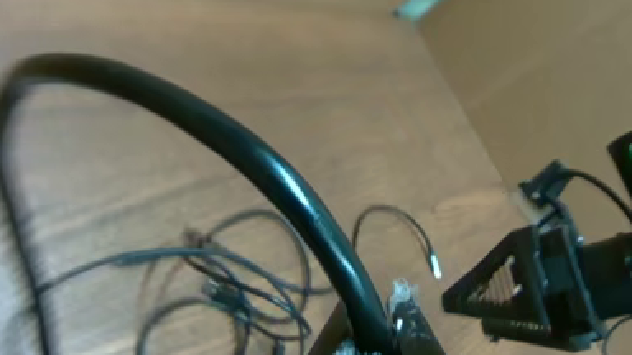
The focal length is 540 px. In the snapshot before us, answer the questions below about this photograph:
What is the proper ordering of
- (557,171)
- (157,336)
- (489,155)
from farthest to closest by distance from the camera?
(489,155), (157,336), (557,171)

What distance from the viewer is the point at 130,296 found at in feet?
1.558

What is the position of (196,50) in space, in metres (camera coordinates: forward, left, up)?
(0.650, 0.140, 0.153)

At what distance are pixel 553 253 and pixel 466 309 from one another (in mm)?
77

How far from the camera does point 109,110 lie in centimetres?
54.2

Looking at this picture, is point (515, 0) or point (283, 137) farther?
point (515, 0)

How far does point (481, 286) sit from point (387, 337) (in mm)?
335

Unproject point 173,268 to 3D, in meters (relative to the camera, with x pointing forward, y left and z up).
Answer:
(0.509, 0.125, -0.081)

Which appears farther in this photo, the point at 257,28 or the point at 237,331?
the point at 257,28

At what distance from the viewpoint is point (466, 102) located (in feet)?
3.287

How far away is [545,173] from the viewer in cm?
42.5

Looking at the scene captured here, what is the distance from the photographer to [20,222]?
45.0cm

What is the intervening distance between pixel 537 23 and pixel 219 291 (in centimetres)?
70.9

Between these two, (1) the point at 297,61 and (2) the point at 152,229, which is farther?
(1) the point at 297,61

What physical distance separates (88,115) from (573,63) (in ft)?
2.434

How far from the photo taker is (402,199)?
759mm

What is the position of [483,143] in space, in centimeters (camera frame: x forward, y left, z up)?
(99.0, -32.0, 6.4)

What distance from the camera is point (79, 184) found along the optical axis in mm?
492

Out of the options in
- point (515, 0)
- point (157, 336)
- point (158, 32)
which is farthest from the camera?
point (515, 0)

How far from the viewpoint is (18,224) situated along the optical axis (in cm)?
44.9

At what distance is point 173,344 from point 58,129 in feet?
0.702

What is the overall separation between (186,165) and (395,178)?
0.322 m

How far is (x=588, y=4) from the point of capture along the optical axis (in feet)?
2.700
